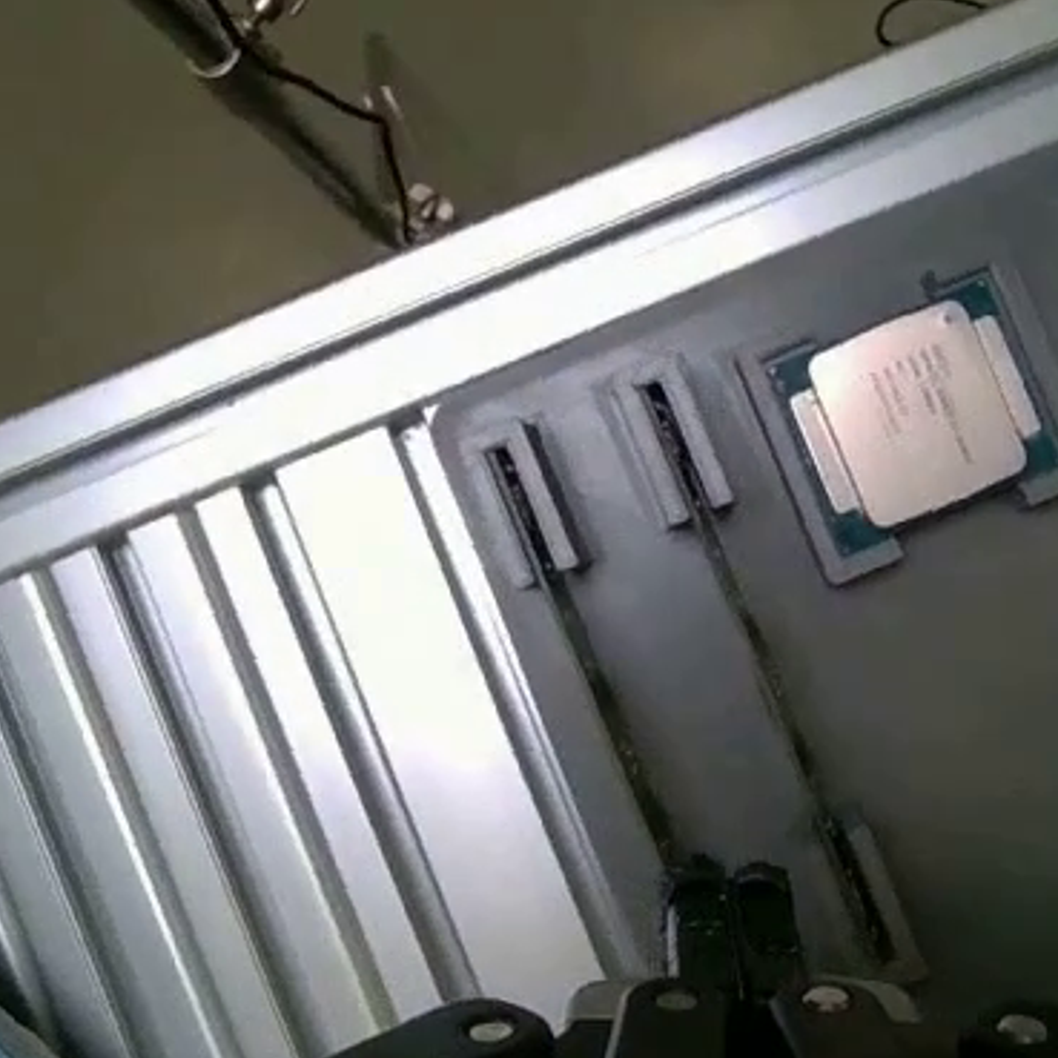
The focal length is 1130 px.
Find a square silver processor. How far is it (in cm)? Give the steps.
Pixel: (916, 417)
Opposite edges: (869, 330), (943, 507)
Apparent size = √((943 − 869)² + (507 − 330)²) = 192 px
Real size ≈ 4.2 cm
Distance from the camera = focal length × real size / apparent size = 1130 × 4.2 / 192 = 24.7 cm
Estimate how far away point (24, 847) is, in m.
0.276
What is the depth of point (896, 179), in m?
0.266
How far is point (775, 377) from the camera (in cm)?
25.0
